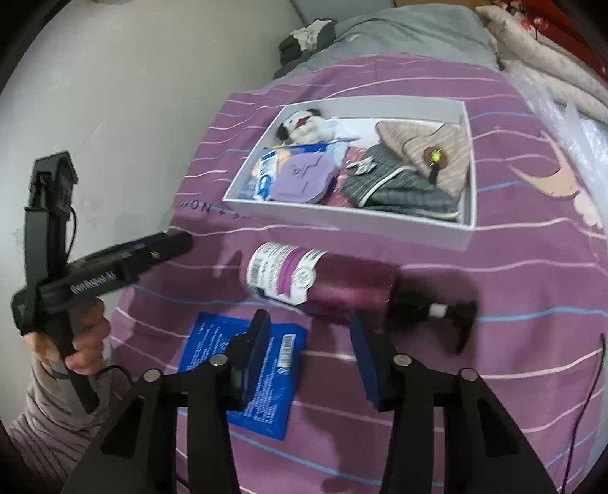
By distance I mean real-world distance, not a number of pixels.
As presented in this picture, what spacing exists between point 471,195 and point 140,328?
0.398 m

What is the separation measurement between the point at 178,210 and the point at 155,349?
0.194 m

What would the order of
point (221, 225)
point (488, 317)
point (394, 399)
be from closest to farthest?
point (394, 399) < point (488, 317) < point (221, 225)

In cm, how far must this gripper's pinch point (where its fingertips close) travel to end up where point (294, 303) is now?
4.7

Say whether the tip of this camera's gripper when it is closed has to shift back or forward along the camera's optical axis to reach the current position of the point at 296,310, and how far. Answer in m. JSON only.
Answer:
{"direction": "forward", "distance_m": 0.053}

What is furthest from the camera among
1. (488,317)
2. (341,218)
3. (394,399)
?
(341,218)

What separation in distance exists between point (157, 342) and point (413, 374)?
0.286 m

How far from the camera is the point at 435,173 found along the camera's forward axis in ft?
0.545

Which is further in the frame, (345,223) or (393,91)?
(393,91)

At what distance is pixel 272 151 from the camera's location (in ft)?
0.887

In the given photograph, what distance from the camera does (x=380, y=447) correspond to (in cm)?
11.5

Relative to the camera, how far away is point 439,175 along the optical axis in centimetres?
16.5

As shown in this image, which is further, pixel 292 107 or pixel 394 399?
pixel 292 107

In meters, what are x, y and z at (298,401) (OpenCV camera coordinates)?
(-0.008, 0.112, 0.154)

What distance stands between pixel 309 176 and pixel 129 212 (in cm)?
43.4

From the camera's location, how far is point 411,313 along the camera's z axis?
0.485 ft

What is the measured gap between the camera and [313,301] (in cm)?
16.5

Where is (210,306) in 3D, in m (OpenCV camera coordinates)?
(-0.109, 0.057, 0.237)

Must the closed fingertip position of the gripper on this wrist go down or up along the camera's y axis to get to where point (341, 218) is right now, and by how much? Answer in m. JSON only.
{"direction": "up", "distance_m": 0.069}

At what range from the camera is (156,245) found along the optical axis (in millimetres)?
152

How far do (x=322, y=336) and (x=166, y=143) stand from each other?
21.45 inches

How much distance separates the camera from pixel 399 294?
0.151 metres

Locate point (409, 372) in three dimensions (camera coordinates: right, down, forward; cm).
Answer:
(3.5, 4.1, 6.9)

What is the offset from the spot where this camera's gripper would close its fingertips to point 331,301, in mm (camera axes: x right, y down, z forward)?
(14, -5, 27)

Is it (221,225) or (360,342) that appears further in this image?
(221,225)

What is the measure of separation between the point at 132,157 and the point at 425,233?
0.557m

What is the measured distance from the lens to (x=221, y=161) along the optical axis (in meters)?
0.344
